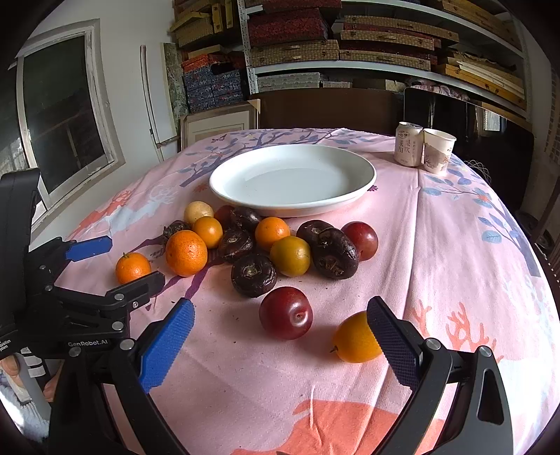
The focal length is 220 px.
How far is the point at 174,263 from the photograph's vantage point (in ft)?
0.64

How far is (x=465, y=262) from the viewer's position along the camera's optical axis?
0.17m

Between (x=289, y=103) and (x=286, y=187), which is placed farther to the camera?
(x=289, y=103)

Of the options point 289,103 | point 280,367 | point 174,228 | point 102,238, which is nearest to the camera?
point 280,367

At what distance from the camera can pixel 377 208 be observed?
27.6cm

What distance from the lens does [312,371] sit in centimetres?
12.7

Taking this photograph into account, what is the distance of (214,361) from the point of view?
5.41 inches

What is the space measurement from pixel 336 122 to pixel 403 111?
15.85 inches

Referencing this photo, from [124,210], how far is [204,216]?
256 mm

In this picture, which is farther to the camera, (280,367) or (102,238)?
(102,238)

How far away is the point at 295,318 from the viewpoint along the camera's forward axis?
0.14 metres

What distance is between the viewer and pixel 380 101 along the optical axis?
0.91m

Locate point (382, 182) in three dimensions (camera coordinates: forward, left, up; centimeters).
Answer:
(33.1, -17.0, 9.5)

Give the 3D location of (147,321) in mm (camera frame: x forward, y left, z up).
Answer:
(167, 129, -80)

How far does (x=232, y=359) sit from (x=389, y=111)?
50.28 inches

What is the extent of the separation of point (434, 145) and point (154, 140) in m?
1.61

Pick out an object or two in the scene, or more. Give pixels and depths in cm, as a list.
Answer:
- white plate (292, 178): 35.4 cm
- drink can (408, 143): 35.3 cm
- paper cup (438, 150): 31.3 cm
- red plum (286, 313): 13.7 cm
- yellow-orange fruit (355, 338): 11.8 cm

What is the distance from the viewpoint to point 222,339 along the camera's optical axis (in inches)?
6.09
